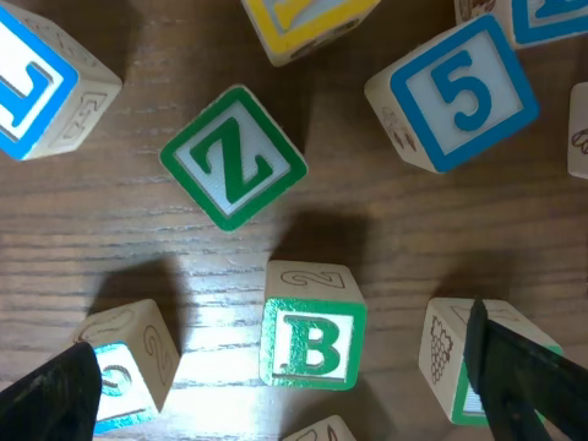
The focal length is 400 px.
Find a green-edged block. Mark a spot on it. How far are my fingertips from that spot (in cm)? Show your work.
Where the fingertips would meet: pixel (269, 364), depth ~ 9.5 cm
Green-edged block: pixel (232, 158), depth ~ 10.5 cm
Forward = object depth - fingertip depth = 10.5 - 9.5 = 1.0 cm
Right of the fingertips ~ -1.0 cm
Down from the fingertips ~ -5.1 cm
Distance = sqrt(forward**2 + right**2 + down**2) = sqrt(1.0**2 + (-1.0)**2 + (-5.1)**2) = 5.3 cm
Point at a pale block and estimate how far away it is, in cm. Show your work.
Position in the image: (450, 97)
Edges: (424, 45), (483, 151)
Size in pixels = sqrt((483 - 424)**2 + (151 - 45)**2) = 121 px
True size ~ 3.1 cm
Depth = focal length * true size / size in pixels = 400 * 3.1 / 121 = 10.2 cm
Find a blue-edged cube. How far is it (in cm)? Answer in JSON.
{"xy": [20, 80], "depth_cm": 10.0}
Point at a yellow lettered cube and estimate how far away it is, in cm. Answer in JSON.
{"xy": [297, 25], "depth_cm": 9.6}
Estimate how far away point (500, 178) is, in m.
0.136
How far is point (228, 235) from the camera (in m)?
0.142
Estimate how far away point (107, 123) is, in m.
0.132
